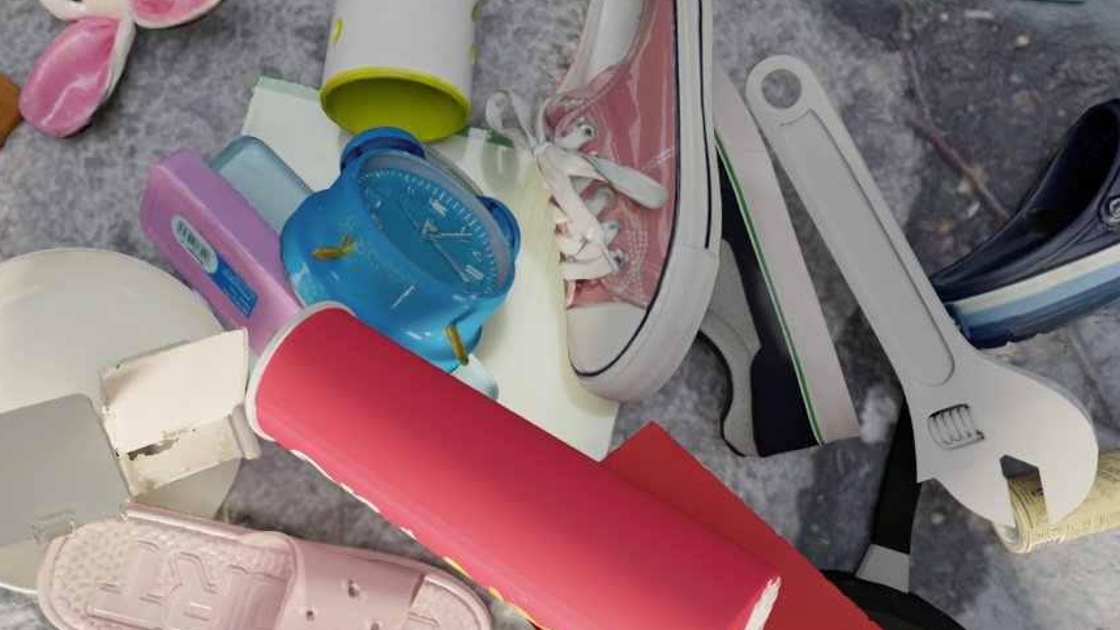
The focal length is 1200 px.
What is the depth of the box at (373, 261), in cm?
64.6
